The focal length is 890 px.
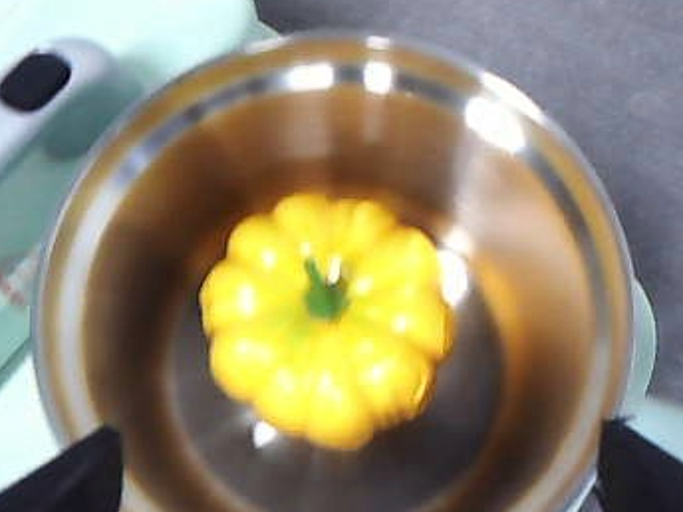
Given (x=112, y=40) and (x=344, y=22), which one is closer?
(x=112, y=40)

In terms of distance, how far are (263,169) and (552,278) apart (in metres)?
0.094

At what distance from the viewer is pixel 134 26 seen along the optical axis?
31.4 centimetres

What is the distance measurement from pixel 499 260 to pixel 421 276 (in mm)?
24

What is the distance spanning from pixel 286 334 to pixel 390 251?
0.041 meters

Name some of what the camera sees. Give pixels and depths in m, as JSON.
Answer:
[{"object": "pumpkin", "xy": [326, 316], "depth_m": 0.264}]

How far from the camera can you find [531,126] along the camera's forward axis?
0.247 m

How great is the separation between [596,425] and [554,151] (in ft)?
0.245

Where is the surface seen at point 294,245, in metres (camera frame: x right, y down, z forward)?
(-0.014, -0.003, 0.271)

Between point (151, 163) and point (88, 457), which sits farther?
point (151, 163)

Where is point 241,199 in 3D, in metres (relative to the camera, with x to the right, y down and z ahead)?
(-0.031, -0.018, 0.280)

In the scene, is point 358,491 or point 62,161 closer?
point 358,491

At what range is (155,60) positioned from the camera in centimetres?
31.3

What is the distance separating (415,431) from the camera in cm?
26.8

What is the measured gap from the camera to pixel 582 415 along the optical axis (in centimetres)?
22.8

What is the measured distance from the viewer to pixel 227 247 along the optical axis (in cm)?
28.3

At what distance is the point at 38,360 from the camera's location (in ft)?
0.735

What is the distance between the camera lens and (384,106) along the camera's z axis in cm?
26.5
